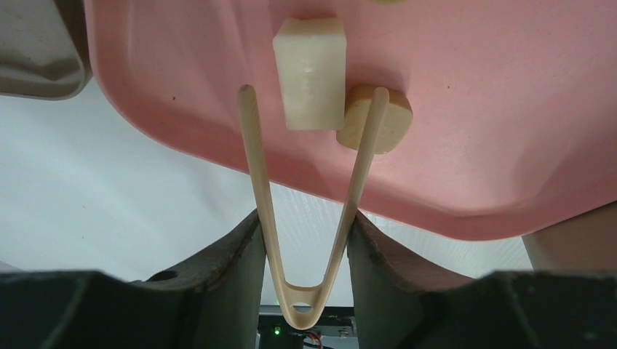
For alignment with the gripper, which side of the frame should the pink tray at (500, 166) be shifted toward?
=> left
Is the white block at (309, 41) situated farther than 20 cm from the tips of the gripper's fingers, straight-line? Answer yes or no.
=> no
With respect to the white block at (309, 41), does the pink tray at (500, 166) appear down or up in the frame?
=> down
